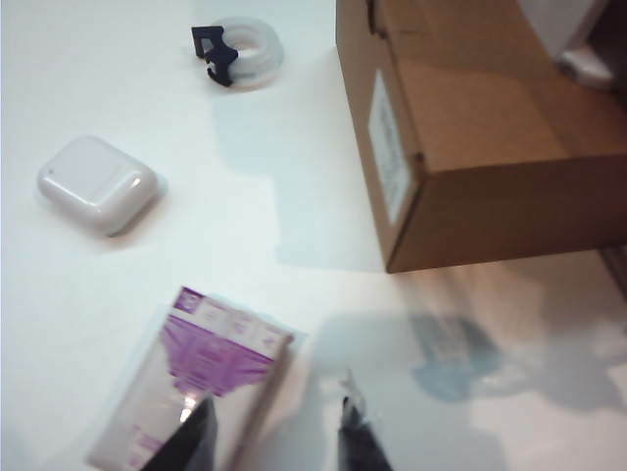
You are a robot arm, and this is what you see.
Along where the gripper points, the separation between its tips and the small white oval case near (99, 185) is one hundred forty-six millimetres.
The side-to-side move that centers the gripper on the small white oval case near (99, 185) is one hundred six millimetres to the left.
